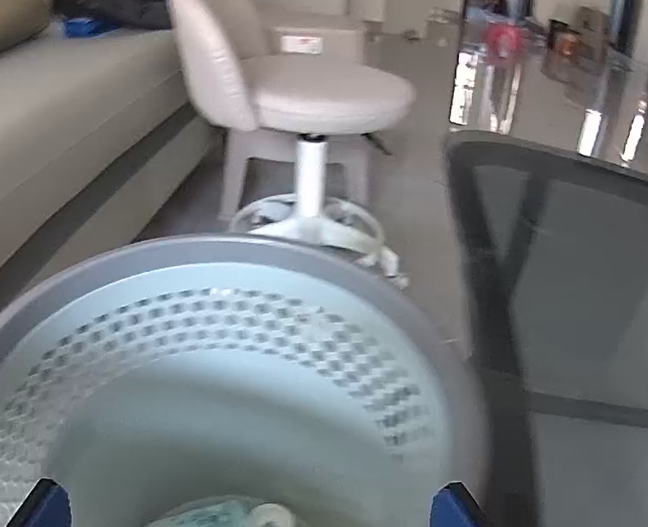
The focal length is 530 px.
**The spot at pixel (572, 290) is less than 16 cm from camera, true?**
No

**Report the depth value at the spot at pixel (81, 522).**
Looking through the camera, the spot at pixel (81, 522) is about 31.8 cm away.

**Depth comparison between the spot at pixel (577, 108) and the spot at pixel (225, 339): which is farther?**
Between the spot at pixel (225, 339) and the spot at pixel (577, 108), the one that lies farther from the camera is the spot at pixel (577, 108).

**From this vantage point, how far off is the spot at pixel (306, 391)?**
The distance between the camera and the spot at pixel (306, 391) comes out to 37.1 cm.

